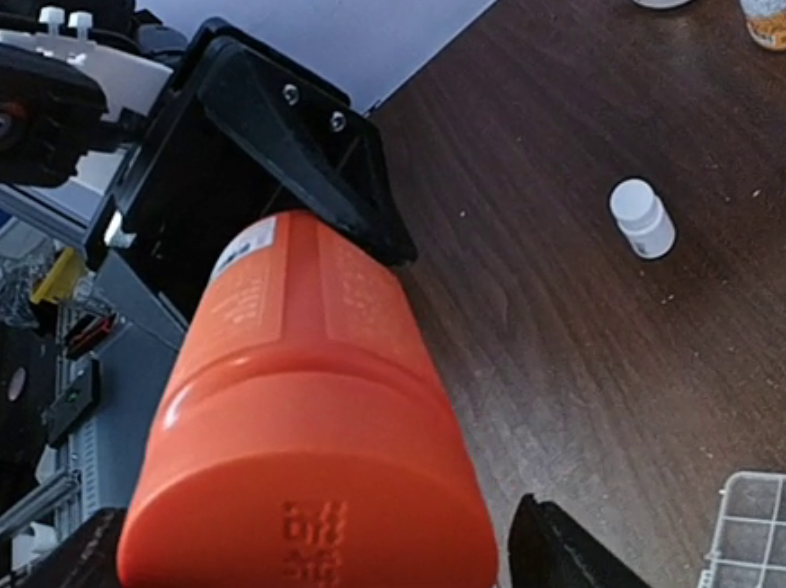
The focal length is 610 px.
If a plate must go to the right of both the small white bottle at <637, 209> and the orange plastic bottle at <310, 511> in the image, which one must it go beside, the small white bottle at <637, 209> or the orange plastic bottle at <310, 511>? the small white bottle
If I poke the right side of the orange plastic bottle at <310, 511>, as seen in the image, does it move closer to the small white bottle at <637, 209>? no
